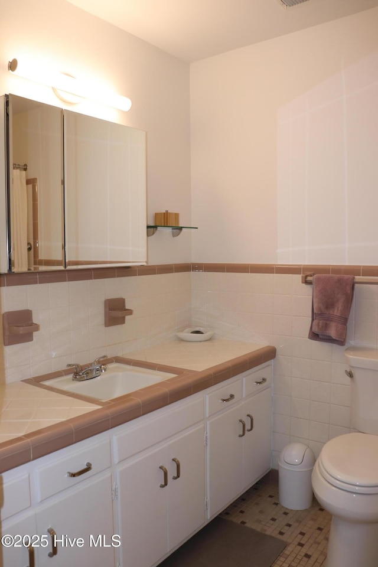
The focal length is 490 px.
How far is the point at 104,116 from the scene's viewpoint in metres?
2.42

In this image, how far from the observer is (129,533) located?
72.0 inches

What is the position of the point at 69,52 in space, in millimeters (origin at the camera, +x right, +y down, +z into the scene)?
(-556, -1073, 2260)

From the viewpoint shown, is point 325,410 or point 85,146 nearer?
point 85,146

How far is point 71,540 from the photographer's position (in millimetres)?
1606

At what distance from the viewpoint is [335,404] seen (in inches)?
103

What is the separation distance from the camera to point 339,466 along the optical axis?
6.39 feet

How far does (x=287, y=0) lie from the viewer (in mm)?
2213

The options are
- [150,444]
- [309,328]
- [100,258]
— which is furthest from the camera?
[309,328]

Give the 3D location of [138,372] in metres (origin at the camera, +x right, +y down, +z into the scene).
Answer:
(-0.24, 0.43, 2.34)

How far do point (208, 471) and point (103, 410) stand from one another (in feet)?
2.65

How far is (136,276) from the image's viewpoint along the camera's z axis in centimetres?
268

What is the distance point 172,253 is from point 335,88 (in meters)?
1.29

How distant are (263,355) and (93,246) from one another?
111 cm

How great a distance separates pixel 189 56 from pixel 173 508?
98.2 inches

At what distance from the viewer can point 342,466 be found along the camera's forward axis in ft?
6.38

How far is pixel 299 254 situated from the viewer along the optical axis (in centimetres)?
271

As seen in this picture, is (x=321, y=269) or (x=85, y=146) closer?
(x=85, y=146)

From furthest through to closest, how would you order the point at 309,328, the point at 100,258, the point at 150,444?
the point at 309,328
the point at 100,258
the point at 150,444

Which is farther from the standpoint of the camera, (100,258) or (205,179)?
(205,179)

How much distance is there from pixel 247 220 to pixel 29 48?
1.46 metres

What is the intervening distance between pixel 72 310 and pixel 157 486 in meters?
0.89

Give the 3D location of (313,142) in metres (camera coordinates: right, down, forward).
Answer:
(0.67, -0.76, 2.61)
